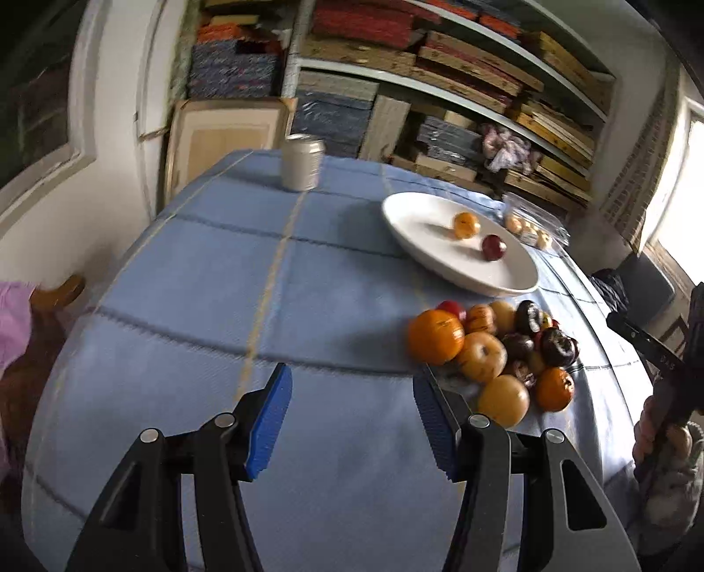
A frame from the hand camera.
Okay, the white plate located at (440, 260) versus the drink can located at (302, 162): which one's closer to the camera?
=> the white plate
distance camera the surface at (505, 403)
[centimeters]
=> 17.2 cm
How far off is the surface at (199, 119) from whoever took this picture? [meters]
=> 0.964 m
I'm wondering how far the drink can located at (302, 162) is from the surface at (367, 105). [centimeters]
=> 104.6 cm
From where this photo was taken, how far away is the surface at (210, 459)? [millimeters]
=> 55 mm
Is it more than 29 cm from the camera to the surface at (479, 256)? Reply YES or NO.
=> YES
